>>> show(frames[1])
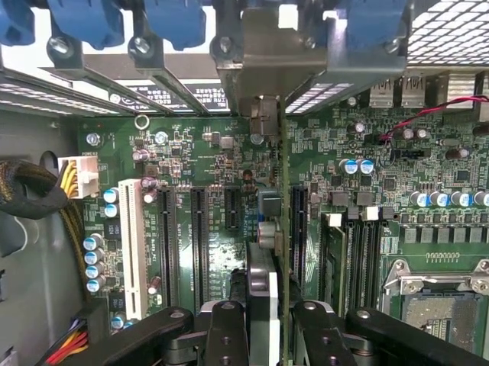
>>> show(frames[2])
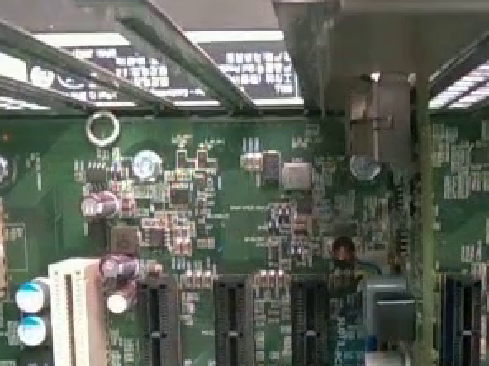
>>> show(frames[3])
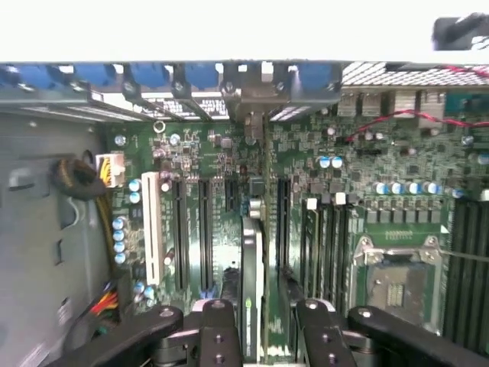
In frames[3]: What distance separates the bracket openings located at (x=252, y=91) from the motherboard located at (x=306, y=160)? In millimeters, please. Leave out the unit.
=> 122
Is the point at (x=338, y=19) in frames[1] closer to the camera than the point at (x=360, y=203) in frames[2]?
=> yes
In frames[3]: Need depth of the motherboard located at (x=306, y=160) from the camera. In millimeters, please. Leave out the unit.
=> 235
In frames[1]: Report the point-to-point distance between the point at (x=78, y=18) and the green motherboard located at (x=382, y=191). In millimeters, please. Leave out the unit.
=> 179
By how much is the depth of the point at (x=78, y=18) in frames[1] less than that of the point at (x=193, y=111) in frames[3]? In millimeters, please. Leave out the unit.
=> 112
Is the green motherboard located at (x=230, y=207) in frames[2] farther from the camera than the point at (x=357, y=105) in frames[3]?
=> no
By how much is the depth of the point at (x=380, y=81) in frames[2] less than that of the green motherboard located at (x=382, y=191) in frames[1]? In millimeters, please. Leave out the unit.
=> 70
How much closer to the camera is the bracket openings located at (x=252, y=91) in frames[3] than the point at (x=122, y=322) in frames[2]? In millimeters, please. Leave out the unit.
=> 56
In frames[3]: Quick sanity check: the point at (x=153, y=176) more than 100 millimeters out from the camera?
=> yes
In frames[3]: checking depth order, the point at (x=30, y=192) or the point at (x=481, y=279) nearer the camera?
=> point at (x=30, y=192)
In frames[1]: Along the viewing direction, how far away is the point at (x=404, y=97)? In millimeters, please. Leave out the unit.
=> 165
